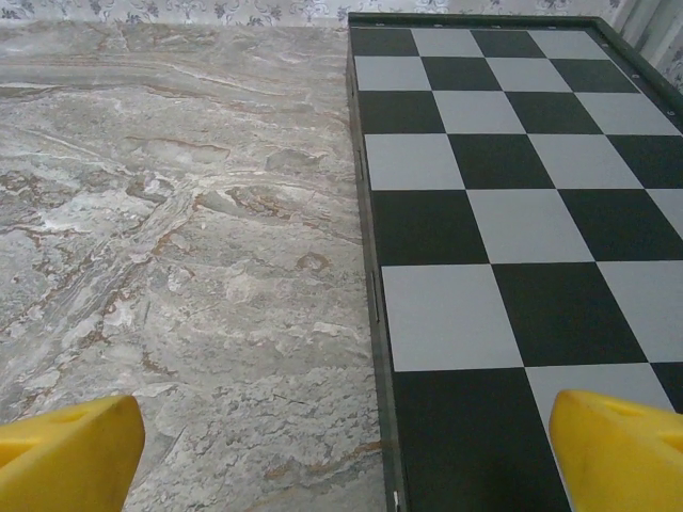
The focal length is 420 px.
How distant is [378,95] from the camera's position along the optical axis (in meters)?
0.222

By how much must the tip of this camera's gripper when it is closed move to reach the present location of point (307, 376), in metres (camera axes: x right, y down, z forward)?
(-0.015, 0.012, 0.072)

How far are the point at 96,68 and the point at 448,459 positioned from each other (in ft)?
1.157

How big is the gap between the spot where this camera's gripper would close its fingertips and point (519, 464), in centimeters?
5.3

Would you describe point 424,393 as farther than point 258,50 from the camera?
No

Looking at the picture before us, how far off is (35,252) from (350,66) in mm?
200

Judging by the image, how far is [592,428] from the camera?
79mm

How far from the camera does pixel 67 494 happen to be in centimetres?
7.1

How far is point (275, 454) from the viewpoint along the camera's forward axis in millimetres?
146

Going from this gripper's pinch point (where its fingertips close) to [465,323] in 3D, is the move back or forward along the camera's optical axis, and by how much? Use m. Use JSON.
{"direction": "forward", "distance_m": 0.042}

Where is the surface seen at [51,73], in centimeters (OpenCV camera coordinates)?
(-21.6, -13.6, 30.5)

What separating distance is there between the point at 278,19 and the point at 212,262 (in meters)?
0.296

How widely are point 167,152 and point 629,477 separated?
25.9 cm

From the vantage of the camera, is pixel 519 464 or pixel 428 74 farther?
pixel 428 74

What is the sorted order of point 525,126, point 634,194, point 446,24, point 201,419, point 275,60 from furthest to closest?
1. point 275,60
2. point 446,24
3. point 525,126
4. point 634,194
5. point 201,419

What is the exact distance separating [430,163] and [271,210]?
0.087 metres

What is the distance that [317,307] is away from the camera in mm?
185

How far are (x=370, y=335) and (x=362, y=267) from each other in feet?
0.122

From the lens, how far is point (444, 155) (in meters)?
0.191

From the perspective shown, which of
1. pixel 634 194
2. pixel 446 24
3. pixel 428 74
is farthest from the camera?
pixel 446 24

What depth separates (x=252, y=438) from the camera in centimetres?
15.0

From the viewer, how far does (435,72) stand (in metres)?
0.240

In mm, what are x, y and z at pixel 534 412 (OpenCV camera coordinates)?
(55, 45, 118)

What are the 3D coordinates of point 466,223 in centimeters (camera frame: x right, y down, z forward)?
(4.9, -1.3, 16.4)

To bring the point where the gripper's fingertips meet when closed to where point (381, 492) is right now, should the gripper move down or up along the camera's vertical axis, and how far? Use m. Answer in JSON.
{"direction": "down", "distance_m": 0.044}

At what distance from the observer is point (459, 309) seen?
0.456 ft

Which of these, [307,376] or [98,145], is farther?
[98,145]
